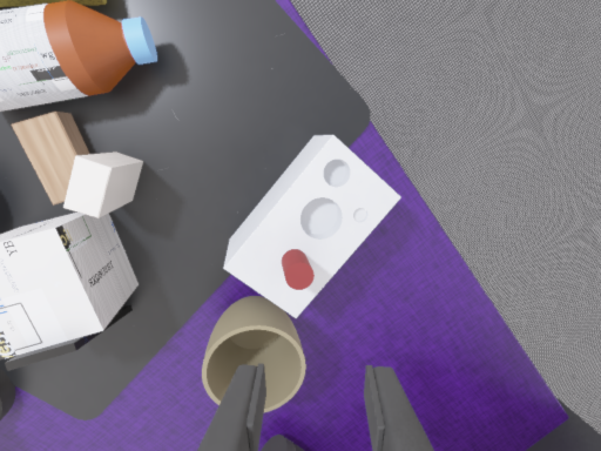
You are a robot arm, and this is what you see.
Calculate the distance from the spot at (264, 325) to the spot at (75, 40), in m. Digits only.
0.244

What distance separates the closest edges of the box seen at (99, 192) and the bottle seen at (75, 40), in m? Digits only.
0.044

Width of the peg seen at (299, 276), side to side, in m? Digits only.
0.021

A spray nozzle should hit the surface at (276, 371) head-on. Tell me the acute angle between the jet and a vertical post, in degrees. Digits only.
83

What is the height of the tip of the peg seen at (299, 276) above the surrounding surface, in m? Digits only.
0.031

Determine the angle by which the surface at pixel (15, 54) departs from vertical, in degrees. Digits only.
81

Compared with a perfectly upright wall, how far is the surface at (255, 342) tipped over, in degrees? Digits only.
89

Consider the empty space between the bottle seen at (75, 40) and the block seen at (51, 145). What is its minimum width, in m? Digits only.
0.007

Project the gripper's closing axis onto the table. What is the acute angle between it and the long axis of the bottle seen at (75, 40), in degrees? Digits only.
10

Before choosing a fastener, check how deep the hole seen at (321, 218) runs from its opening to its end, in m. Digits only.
0.015

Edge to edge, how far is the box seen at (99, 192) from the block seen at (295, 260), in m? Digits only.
0.096

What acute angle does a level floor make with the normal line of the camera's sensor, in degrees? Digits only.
73

